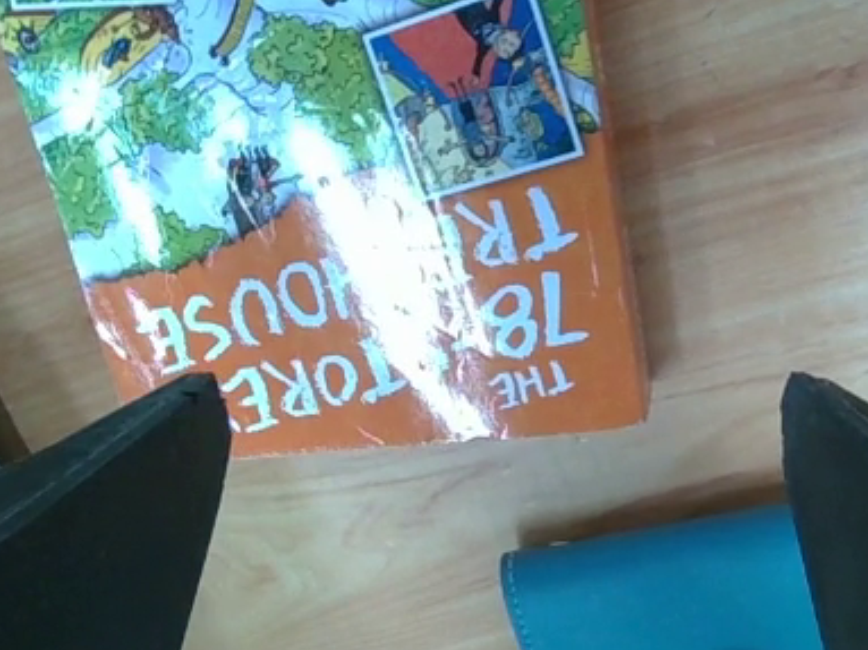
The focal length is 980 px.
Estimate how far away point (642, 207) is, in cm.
23.2
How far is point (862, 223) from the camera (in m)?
0.22
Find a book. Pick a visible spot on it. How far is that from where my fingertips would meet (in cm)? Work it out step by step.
Where the fingertips would meet: pixel (463, 400), depth ≈ 14.9 cm
Book: pixel (277, 64), depth ≈ 21.2 cm
Forward = object depth - fingertip depth = 21.2 - 14.9 = 6.3 cm
Right of the fingertips ≈ -4.3 cm
Down from the fingertips ≈ -6.6 cm
Total distance = sqrt(forward^2 + right^2 + down^2) = sqrt(6.3^2 + (-4.3)^2 + (-6.6)^2) = 10.1 cm
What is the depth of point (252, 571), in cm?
29.2
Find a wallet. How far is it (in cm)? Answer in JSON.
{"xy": [662, 639], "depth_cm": 24.8}
